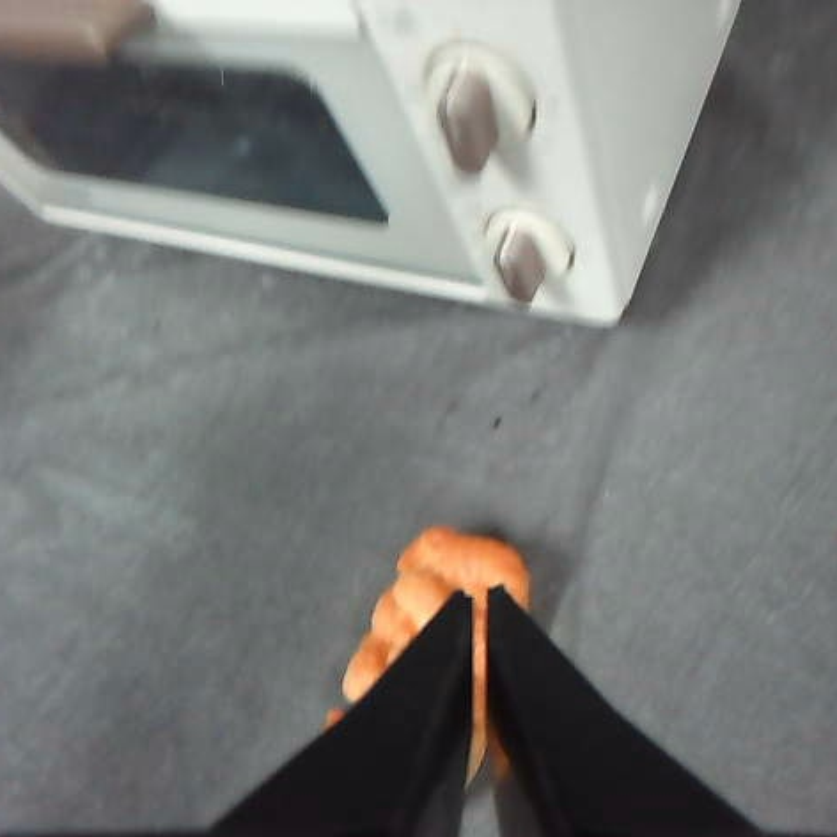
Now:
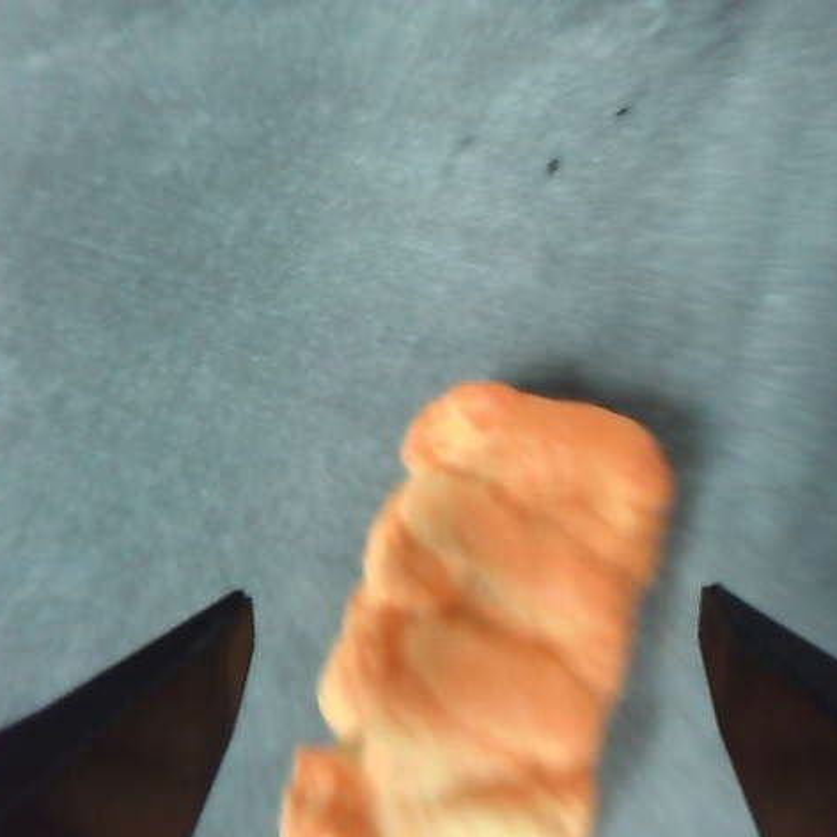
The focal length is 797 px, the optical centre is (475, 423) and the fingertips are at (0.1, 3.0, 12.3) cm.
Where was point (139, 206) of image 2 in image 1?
[274, 438]
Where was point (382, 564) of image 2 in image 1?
[380, 618]
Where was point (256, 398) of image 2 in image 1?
[327, 541]
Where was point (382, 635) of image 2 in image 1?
[376, 650]
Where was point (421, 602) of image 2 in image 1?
[395, 636]
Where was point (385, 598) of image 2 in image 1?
[380, 634]
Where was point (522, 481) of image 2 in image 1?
[451, 576]
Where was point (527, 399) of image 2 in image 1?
[459, 535]
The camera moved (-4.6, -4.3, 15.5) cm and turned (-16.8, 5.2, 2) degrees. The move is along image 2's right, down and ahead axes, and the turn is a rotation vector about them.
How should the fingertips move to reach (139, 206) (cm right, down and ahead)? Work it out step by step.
In image 1: (274, 438)
Lens distortion: too large to triangulate
Depth ≈ 22.3 cm
Right of the camera = (x - centre x) · depth / focal length = (139 - 475) · 22.3 / 797 = -9.4 cm
Down from the camera = (y - centre y) · depth / focal length = (206 - 423) · 22.3 / 797 = -6.1 cm
From the fingertips = (right, down, depth) - fingertips = (-9.4, -6.1, 22.3) - (0.1, 3.0, 12.3) = (-9.5, -9.1, 10.0) cm
Between the fingers? no
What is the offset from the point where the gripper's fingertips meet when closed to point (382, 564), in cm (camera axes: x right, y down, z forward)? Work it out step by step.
In image 1: (380, 618)
Lens distortion: small
Without the rotation = (380, 618) rotated by (16.8, -5.2, -2) degrees = (312, 386)
Disparity in y = 386 - 564 = -178 px
Pixels from centre = 386 - 423 = -37 px
Depth = (focal length · move down - pixels from centre · move ahead) / disparity = (797 · (-4.3) - (-37) · 15.5) / (-178) = (-3427.1 - (-573.5)) / (-178) = -2853.6 / (-178) = 16.0 cm
Right of the camera = (x - centre x) · depth / focal length = (382 - 475) · 16.0 / 797 = -1.9 cm
Down from the camera = (y - centre y) · depth / focal length = (564 - 423) · 16.0 / 797 = 2.8 cm
From the fingertips = (right, down, depth) - fingertips = (-1.9, 2.8, 16.0) - (0.1, 3.0, 12.3) = (-2.0, -0.2, 3.7) cm
Between the fingers? no
